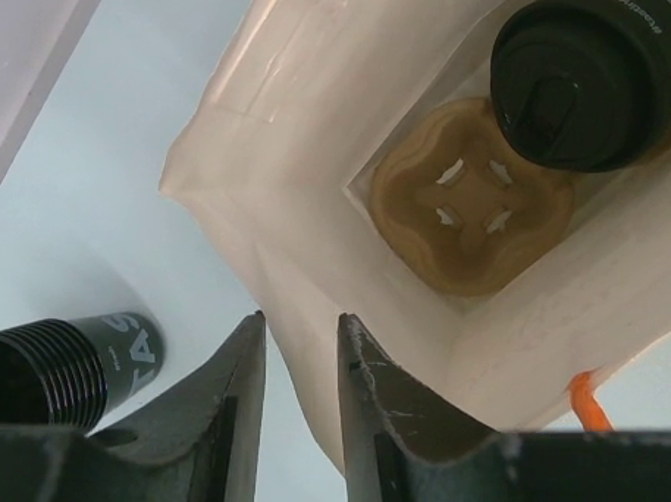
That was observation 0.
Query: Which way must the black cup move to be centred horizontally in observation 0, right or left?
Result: right
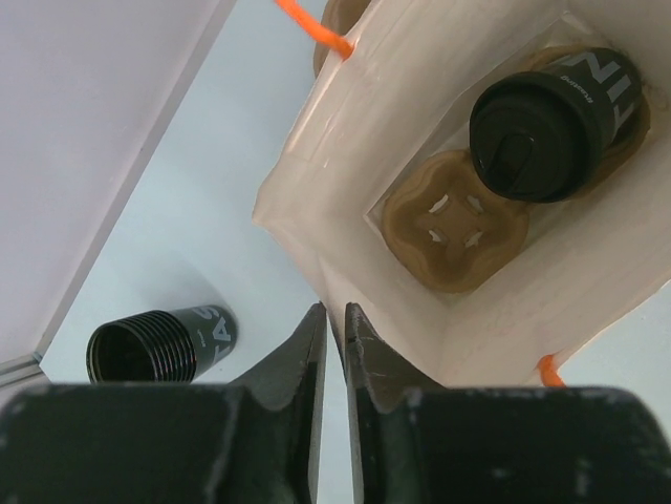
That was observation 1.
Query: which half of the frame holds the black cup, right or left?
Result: left
